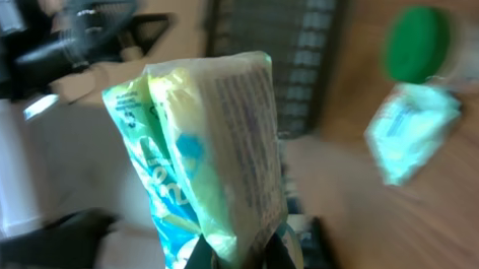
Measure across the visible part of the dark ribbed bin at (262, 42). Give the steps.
Real size ~ 25.3 cm
Edges: (208, 32), (333, 56)
Apparent size = sqrt((333 - 208)**2 + (56 - 32)**2) = 127 px
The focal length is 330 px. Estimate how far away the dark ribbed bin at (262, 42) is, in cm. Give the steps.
Depth = focal length * real size / apparent size = 330 * 25.3 / 127 = 65.7 cm
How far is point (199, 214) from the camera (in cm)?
7.3
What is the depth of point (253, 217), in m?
0.077
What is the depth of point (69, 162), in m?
3.169
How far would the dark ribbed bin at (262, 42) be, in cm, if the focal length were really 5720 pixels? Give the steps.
Depth = focal length * real size / apparent size = 5720 * 25.3 / 127 = 1139.5 cm
